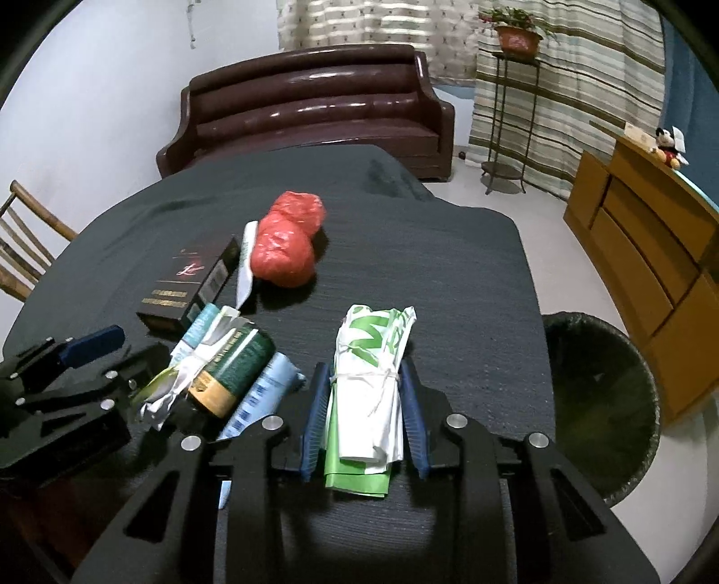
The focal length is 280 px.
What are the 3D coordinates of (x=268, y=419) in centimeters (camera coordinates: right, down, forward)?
(-2.9, 3.6, 7.6)

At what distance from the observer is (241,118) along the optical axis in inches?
58.82

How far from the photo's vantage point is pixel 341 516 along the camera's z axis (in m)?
0.09

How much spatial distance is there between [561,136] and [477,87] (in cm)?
69.8

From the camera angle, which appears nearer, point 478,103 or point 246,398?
point 246,398

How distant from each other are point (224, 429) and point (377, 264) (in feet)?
0.47

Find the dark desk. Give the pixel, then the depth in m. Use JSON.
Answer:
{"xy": [427, 265], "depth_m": 0.191}

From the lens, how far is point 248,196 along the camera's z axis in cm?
29.1

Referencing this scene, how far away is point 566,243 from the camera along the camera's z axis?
1159 millimetres

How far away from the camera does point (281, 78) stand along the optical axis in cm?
140.8

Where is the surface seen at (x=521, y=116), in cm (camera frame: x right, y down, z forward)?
(103.7, -122.9, 128.7)

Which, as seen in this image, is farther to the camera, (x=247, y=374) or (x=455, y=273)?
(x=455, y=273)

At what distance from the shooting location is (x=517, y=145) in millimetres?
1451

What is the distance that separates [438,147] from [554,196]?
93.4cm

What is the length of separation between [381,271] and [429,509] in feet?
0.49

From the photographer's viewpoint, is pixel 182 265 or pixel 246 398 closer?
pixel 246 398

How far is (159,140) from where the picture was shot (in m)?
1.33

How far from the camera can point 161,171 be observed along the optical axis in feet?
4.02

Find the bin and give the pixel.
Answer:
(602, 404)
